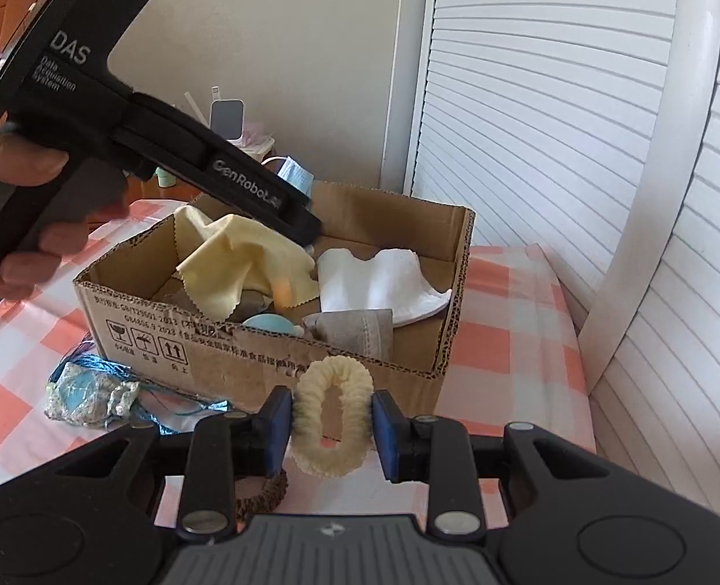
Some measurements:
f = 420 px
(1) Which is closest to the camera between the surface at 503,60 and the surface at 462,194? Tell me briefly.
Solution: Should be the surface at 503,60.
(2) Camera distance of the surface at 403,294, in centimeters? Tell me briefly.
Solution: That's 36.0 centimeters.
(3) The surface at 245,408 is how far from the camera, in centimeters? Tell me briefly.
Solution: Roughly 26.7 centimeters from the viewpoint.
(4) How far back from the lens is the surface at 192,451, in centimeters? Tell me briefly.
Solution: Looks like 7.5 centimeters.
